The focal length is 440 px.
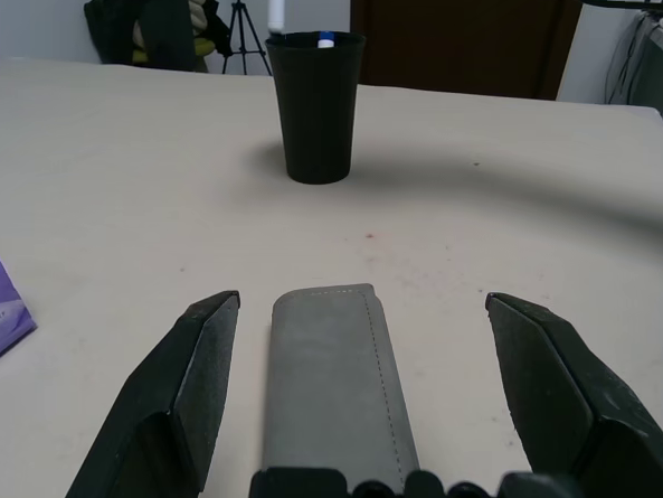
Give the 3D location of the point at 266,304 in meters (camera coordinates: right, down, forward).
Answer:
(-0.039, 0.034, 0.265)

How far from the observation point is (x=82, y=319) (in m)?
0.26

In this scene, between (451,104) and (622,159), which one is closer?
(622,159)

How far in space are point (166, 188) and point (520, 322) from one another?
36.1cm

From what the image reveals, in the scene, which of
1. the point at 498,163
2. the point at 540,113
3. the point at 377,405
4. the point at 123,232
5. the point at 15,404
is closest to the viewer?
the point at 377,405

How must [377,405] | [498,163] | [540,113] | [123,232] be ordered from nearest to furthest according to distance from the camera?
[377,405], [123,232], [498,163], [540,113]

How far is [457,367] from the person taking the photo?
0.22 m

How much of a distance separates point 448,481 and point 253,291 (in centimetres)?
15.5

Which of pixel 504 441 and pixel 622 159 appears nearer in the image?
pixel 504 441

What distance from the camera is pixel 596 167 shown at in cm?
42.0

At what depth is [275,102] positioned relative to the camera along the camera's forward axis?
0.61 meters

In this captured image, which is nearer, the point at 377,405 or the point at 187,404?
the point at 187,404

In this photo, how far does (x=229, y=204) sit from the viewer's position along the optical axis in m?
0.37

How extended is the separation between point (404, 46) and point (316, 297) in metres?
1.96

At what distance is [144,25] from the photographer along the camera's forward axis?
136.5 cm

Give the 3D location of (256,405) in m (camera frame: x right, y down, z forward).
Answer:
(-0.035, 0.074, 0.205)

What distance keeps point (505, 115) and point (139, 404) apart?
0.57 m

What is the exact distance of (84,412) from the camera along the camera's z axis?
202 millimetres

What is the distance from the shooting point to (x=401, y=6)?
1.84 m

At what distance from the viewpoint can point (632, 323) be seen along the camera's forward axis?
0.812ft

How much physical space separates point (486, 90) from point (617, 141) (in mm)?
1603

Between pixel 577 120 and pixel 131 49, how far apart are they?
1.42 metres

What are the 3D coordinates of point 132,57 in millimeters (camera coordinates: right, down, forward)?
(-670, -644, 1462)
